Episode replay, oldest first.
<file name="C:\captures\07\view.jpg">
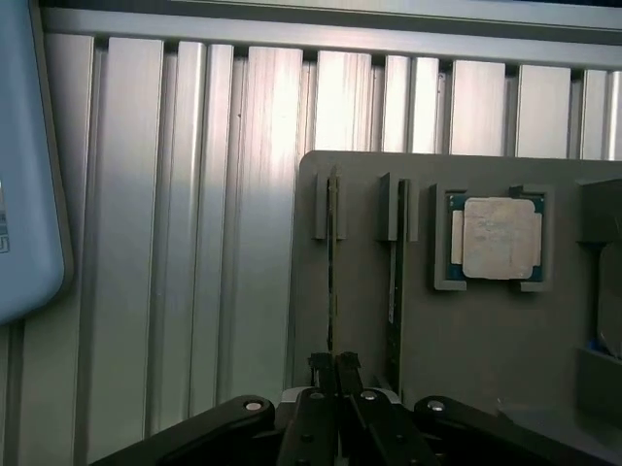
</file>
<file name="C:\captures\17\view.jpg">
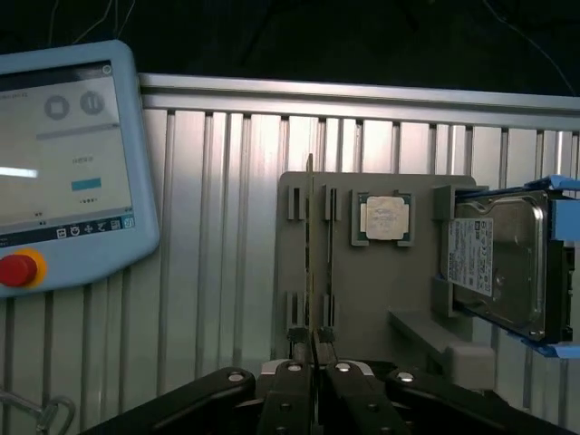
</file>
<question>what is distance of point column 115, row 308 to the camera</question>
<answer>0.372m</answer>
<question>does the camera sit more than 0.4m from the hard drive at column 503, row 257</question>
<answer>no</answer>
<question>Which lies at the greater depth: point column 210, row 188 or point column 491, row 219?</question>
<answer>point column 210, row 188</answer>
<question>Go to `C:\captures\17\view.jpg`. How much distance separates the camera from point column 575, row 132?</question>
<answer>0.389m</answer>
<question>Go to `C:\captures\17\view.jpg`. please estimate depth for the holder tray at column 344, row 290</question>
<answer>0.371m</answer>
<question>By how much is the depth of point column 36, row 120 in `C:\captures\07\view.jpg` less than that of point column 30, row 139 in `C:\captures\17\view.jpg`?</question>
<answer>0.154m</answer>
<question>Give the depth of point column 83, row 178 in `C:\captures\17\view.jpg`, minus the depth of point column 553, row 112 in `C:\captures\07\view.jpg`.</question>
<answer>0.117m</answer>
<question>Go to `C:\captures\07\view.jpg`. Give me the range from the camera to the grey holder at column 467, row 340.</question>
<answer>0.215m</answer>
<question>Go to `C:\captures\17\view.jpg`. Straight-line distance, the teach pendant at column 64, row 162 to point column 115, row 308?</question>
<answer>0.155m</answer>
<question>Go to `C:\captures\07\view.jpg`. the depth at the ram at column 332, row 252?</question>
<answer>0.210m</answer>
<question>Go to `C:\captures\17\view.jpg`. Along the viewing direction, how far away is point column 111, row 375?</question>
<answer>0.372m</answer>
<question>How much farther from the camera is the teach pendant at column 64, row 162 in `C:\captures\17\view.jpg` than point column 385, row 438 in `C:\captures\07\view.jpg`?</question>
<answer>0.258m</answer>
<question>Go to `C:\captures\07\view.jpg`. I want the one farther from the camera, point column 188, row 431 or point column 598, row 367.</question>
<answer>point column 598, row 367</answer>
